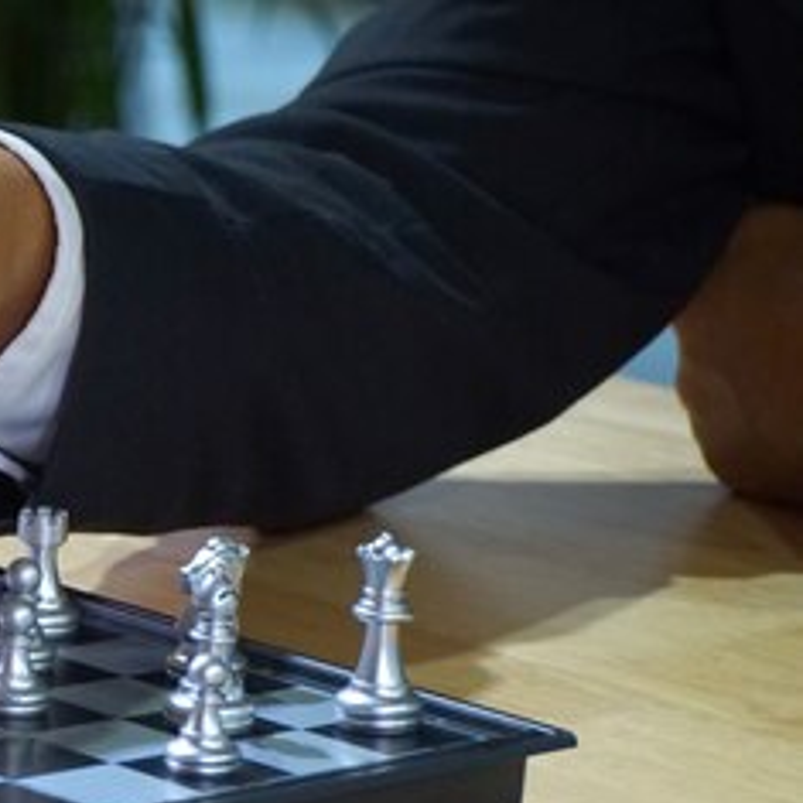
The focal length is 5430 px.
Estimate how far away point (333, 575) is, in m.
1.460
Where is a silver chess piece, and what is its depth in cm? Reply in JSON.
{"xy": [384, 644], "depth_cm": 123.9}
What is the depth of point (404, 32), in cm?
158.7
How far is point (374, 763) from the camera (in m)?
1.205
